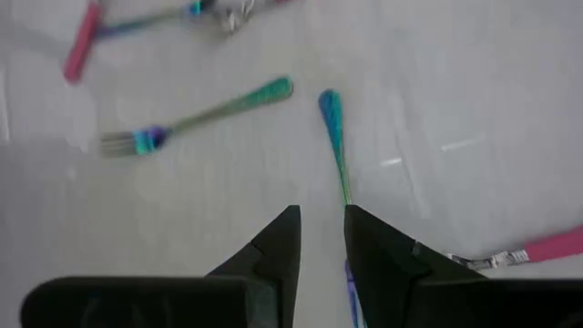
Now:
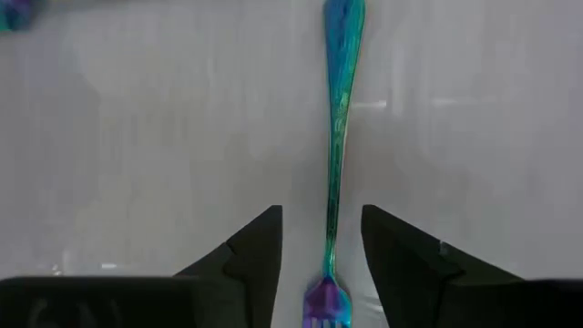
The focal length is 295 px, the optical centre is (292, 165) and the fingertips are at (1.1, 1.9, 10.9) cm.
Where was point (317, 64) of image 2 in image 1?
[320, 133]
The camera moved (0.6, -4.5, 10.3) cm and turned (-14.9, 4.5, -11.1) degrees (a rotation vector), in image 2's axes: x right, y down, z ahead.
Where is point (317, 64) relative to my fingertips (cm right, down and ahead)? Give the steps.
Match in image 1: (320, 133)
Lens distortion: small, but the shift is too small to rely on once the turn is undone
Estimated depth ≈ 14.1 cm
Right of the camera = (x - centre x) · depth / focal length = (317 - 292) · 14.1 / 295 = 1.2 cm
Down from the camera = (y - centre y) · depth / focal length = (64 - 165) · 14.1 / 295 = -4.8 cm
Offset = (right, down, depth) - fingertips = (1.2, -4.8, 14.1) - (1.1, 1.9, 10.9) = (0.1, -6.7, 3.2) cm
Between the fingers? no
